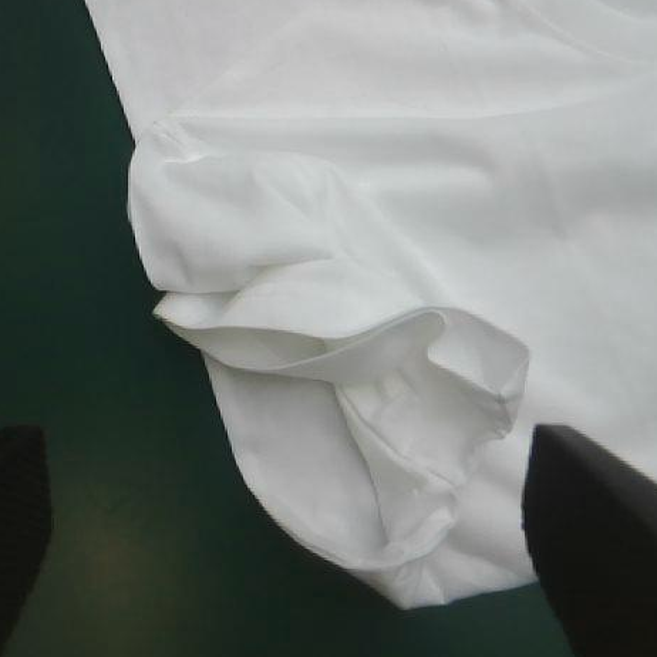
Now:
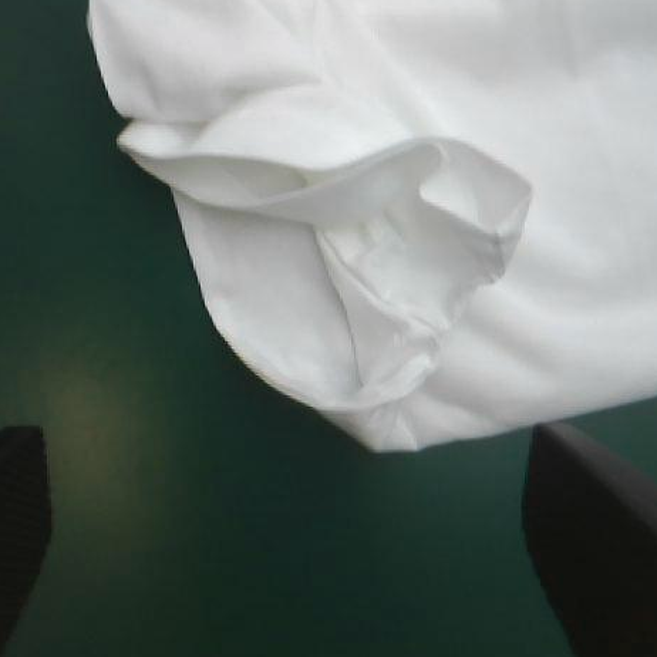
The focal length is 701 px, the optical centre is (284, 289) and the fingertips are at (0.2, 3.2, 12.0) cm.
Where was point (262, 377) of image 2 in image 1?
[292, 536]
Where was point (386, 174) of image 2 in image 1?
[396, 337]
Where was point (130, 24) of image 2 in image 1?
[164, 212]
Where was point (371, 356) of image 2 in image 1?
[394, 510]
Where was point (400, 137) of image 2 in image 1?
[406, 304]
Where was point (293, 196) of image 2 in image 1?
[314, 360]
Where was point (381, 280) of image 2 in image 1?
[399, 435]
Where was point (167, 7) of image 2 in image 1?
[196, 196]
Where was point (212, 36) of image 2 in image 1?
[236, 220]
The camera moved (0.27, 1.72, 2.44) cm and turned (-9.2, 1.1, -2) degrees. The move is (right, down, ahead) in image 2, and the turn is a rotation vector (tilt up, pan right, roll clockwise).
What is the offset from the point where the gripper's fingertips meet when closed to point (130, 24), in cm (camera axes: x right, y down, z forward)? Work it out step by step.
In image 1: (164, 212)
Lens distortion: small
Without the rotation = (164, 212) rotated by (9.2, -1.1, 2) degrees = (151, 90)
Shift in y = 90 - 24 = 66 px
Pixels from centre = 90 - 289 = -199 px
Depth = (focal length * move down - pixels from centre * move ahead) / shift = (701 * 1.72 - (-199) * 2.44) / 66 = (1205.72 - (-485.56)) / 66 = 1691.28 / 66 = 25.6 cm
Right of the camera = (x - centre x) * depth / focal length = (130 - 284) * 25.6 / 701 = -5.6 cm
Down from the camera = (y - centre y) * depth / focal length = (24 - 289) * 25.6 / 701 = -9.7 cm
Offset = (right, down, depth) - fingertips = (-5.6, -9.7, 25.6) - (0.2, 3.2, 12.0) = (-5.8, -12.9, 13.6) cm
Would closing now pinch that exact spot? no
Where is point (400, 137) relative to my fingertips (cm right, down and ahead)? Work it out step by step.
In image 1: (406, 304)
Lens distortion: small
Without the rotation = (406, 304) rotated by (9.2, -1.1, 2) degrees = (395, 195)
Shift in y = 195 - 137 = 58 px
Pixels from centre = 195 - 289 = -94 px
Depth = (focal length * move down - pixels from centre * move ahead) / shift = (701 * 1.72 - (-94) * 2.44) / 58 = (1205.72 - (-229.36)) / 58 = 1435.08 / 58 = 24.7 cm
Right of the camera = (x - centre x) * depth / focal length = (400 - 284) * 24.7 / 701 = 4.1 cm
Down from the camera = (y - centre y) * depth / focal length = (137 - 289) * 24.7 / 701 = -5.4 cm
Offset = (right, down, depth) - fingertips = (4.1, -5.4, 24.7) - (0.2, 3.2, 12.0) = (3.9, -8.6, 12.7) cm
Would closing now pinch that exact spot? no
